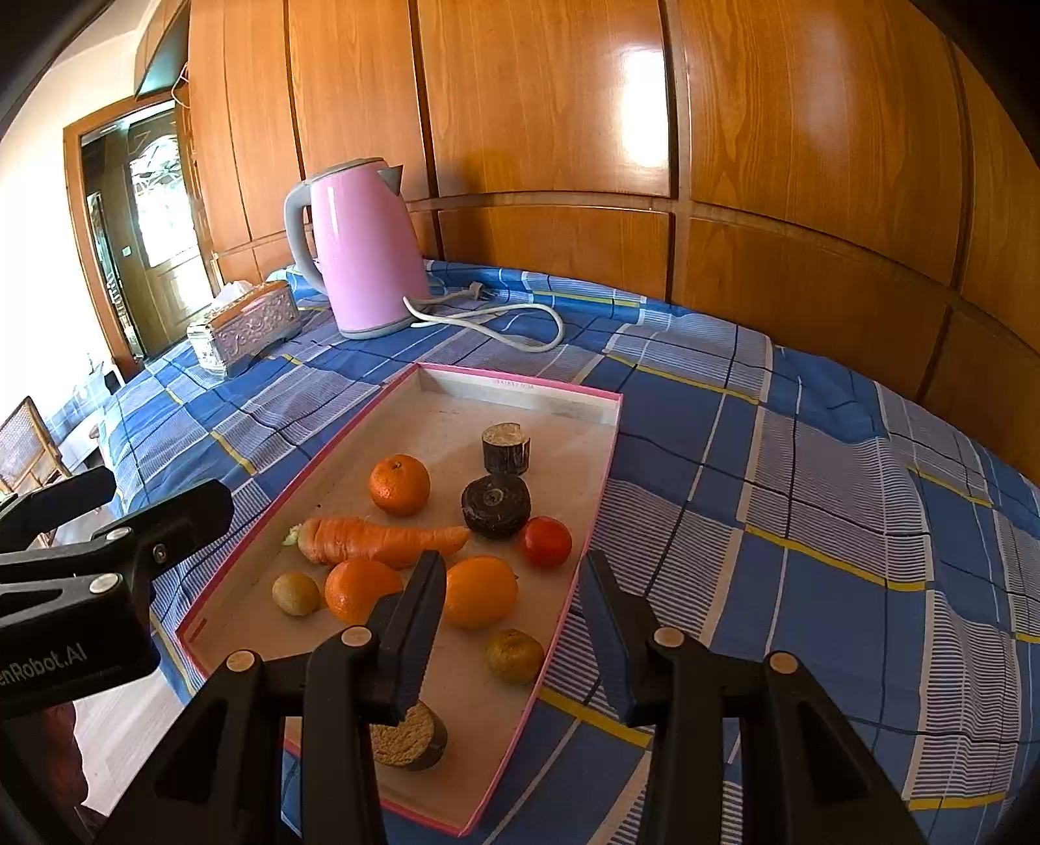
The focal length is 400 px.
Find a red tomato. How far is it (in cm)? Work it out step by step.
Location: (545, 541)
Opposite edges: (526, 524), (565, 563)
Size in pixels = √((565 - 526)² + (563 - 524)²) = 55 px
Physical size ≈ 3.0 cm
Distance = focal length · physical size / size in pixels = 400 · 3.0 / 55 = 21.8 cm
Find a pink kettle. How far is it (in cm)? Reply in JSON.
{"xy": [361, 250], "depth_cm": 43.0}
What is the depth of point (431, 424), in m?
0.327
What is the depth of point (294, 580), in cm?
18.9
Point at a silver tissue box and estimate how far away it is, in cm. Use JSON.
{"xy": [244, 328], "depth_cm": 48.1}
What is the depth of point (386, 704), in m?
0.061
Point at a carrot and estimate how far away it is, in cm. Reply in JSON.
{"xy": [383, 539], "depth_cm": 20.9}
